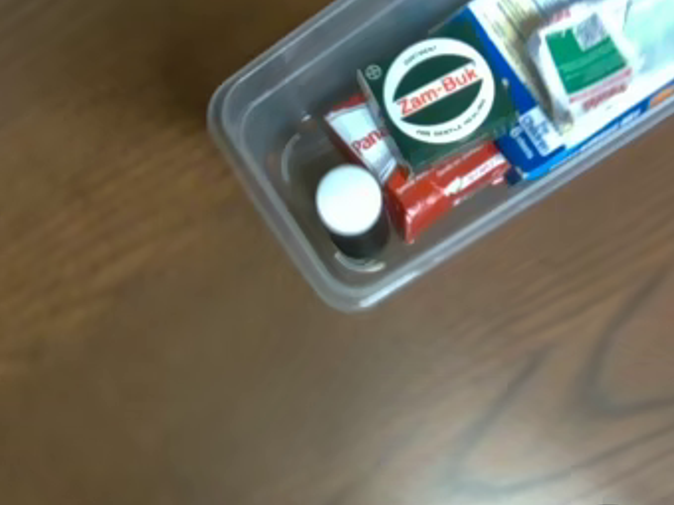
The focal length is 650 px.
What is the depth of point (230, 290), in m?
0.419
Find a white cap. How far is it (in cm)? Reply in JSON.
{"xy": [347, 193], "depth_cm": 29.1}
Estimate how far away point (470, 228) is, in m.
0.331
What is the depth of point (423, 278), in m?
0.400
